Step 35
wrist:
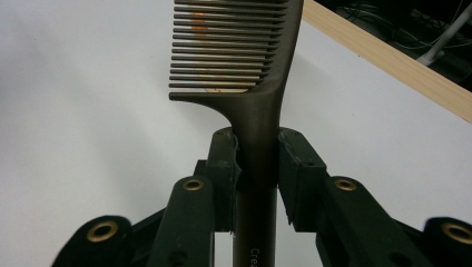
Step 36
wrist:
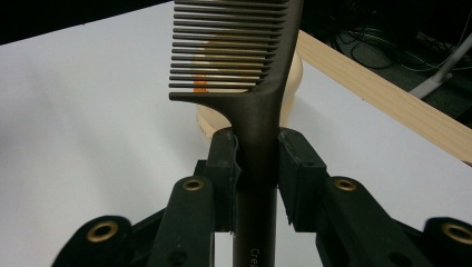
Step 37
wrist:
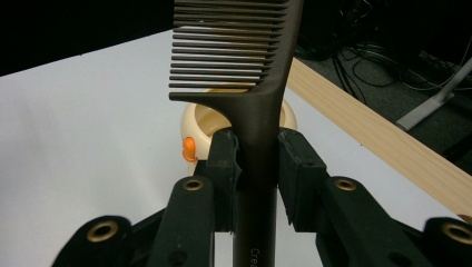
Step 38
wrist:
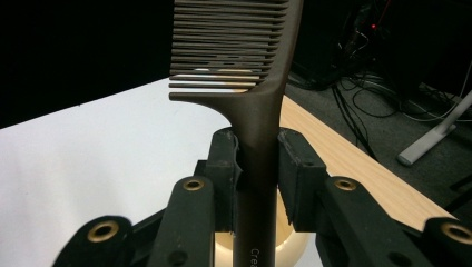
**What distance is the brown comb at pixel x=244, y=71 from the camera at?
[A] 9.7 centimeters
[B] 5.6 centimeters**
A

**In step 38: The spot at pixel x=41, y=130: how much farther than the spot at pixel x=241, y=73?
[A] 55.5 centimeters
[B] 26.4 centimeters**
B

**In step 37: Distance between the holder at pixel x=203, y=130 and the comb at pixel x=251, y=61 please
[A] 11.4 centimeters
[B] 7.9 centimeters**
A

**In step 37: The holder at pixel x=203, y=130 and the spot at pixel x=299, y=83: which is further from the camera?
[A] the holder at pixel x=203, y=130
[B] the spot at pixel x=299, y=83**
B

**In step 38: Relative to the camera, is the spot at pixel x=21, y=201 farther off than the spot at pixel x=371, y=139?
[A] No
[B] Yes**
A

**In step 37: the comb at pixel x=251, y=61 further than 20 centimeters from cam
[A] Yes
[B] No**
B

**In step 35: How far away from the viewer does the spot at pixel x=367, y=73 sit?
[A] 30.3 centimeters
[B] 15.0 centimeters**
A

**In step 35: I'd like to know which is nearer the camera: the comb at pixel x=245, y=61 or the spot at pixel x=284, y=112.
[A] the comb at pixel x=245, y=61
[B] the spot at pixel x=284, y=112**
A

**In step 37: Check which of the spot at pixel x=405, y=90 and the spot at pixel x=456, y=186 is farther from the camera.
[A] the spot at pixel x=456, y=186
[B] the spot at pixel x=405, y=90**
B

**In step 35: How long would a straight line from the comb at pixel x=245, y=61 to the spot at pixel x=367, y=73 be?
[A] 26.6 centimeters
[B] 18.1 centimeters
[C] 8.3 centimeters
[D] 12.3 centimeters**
A

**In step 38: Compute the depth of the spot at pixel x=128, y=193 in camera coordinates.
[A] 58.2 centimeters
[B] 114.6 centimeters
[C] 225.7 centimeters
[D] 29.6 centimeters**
D

